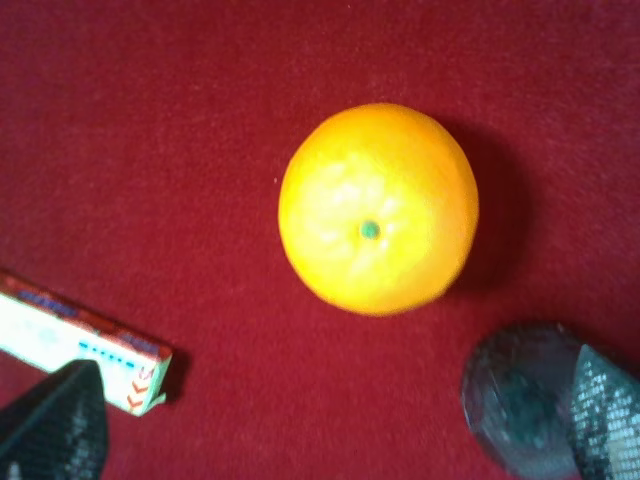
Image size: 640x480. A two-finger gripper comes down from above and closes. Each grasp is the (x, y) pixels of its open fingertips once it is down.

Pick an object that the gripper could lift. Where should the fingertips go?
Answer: [[272, 153], [488, 259]]

